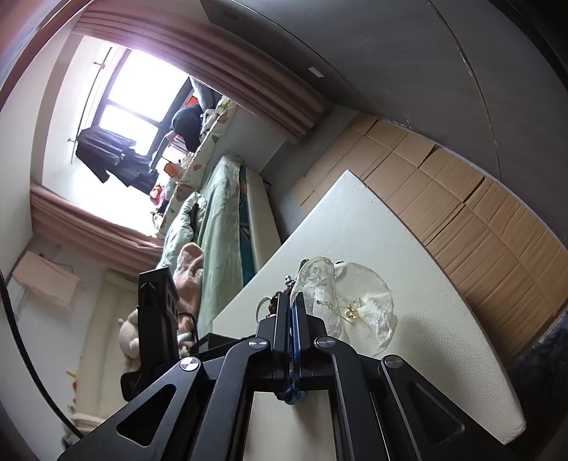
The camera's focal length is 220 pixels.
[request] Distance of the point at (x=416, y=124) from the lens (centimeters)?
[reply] 66.1 cm
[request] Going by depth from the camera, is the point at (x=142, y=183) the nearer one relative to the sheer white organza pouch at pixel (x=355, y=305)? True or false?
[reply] false
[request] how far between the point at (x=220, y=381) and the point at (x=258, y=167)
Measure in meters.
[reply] 1.860 m
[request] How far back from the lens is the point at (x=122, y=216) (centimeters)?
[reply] 190.3 cm
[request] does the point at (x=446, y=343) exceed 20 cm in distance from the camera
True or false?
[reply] false
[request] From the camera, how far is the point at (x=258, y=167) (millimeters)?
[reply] 1767 mm
